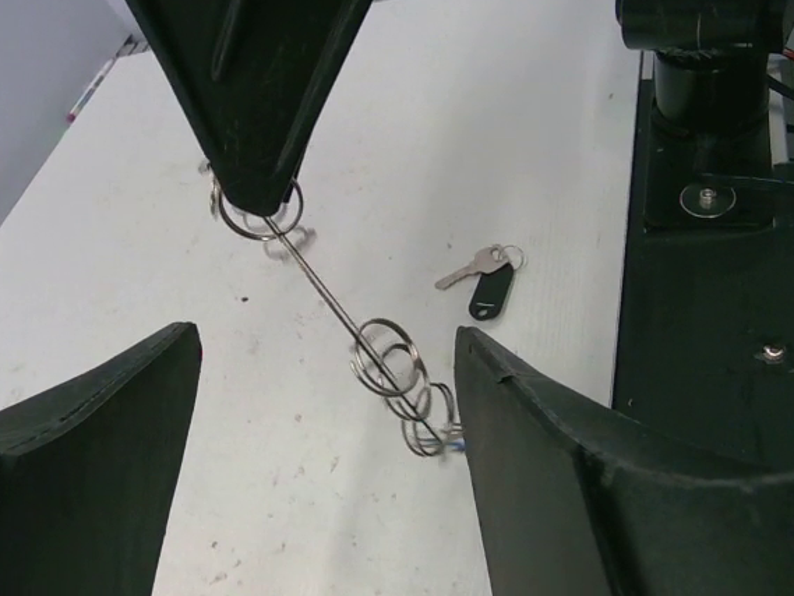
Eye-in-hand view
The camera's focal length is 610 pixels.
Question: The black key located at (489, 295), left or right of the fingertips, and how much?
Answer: 9.8 cm to the right, approximately.

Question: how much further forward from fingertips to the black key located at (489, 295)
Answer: Around 15.9 cm to go.

